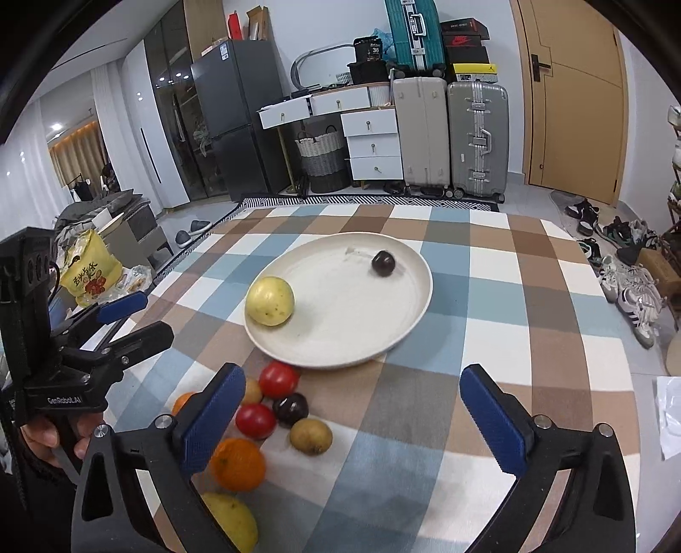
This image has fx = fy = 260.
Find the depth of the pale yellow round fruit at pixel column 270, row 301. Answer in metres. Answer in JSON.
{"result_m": 0.244}
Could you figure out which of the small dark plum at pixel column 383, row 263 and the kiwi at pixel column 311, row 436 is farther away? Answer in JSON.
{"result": "small dark plum"}
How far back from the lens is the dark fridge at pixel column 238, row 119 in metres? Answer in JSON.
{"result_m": 1.538}
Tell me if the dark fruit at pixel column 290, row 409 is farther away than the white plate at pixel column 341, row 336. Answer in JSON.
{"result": false}
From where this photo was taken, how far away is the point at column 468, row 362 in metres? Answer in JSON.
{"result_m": 0.203}
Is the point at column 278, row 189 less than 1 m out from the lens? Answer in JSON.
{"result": false}
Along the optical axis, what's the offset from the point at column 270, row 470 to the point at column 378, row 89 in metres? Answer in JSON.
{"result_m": 1.032}
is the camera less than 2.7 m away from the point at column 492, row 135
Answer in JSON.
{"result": true}
